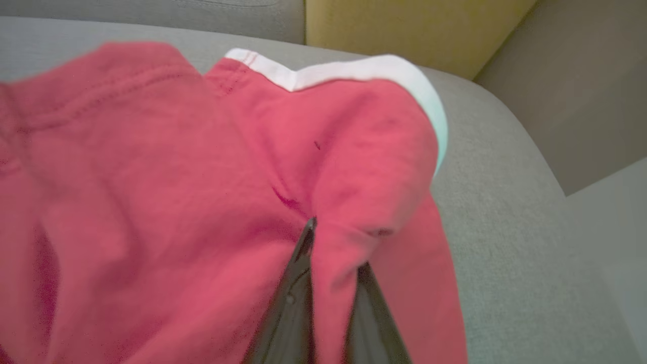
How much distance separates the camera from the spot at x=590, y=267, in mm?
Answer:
192
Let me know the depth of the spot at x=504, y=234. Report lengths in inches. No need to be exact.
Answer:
8
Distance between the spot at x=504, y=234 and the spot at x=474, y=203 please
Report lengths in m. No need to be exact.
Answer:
0.03
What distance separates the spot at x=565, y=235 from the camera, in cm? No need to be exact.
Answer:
21
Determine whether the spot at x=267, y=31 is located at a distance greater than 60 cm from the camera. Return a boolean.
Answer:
False
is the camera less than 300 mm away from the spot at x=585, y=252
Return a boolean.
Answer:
True
